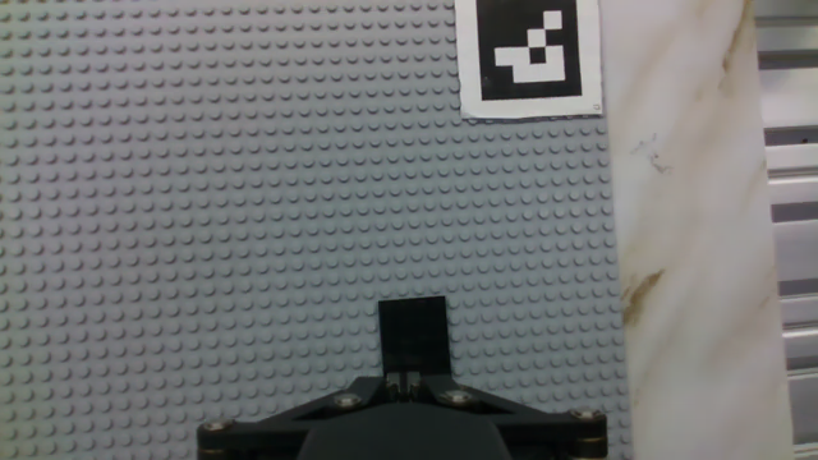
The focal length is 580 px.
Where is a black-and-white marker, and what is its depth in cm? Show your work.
Location: (529, 56)
Endpoints: (458, 59), (600, 59)
Apparent size = 600 − 458 = 142 px
Physical size ≈ 7.1 cm
Distance from the camera = focal length × physical size / apparent size = 580 × 7.1 / 142 = 29.0 cm
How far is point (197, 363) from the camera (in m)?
0.261
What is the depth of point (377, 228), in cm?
27.3
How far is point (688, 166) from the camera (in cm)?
29.4
